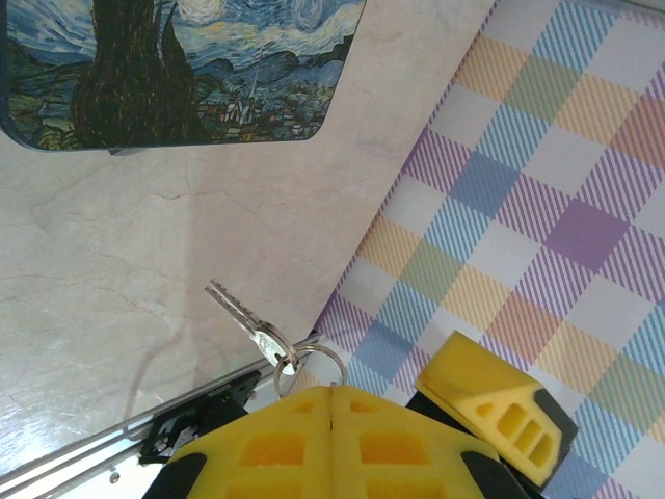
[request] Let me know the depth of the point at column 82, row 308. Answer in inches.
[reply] 10.8 in
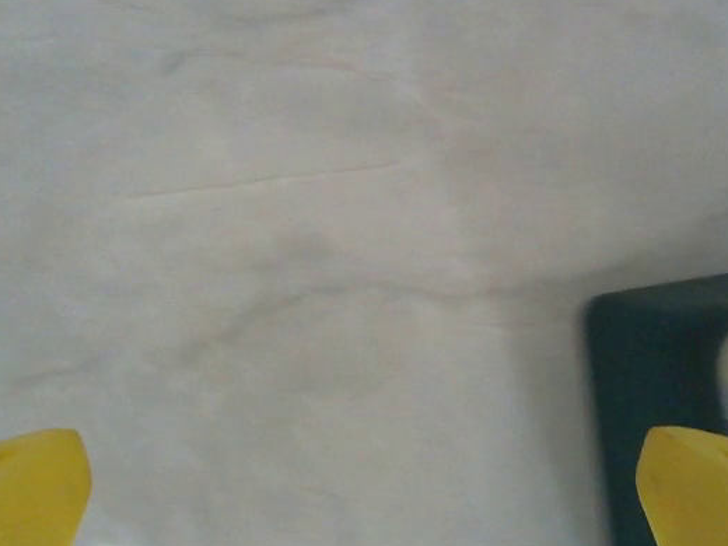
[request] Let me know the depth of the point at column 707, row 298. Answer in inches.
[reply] 6.8 in
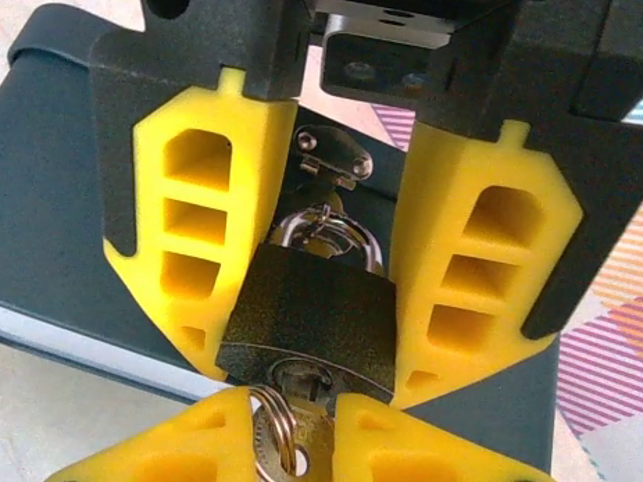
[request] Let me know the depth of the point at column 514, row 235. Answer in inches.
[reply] 3.3 in
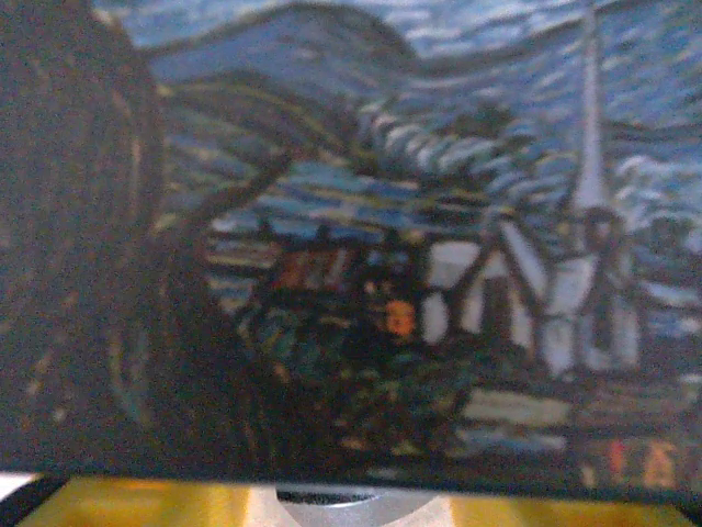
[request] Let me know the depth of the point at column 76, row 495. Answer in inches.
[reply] 2.3 in
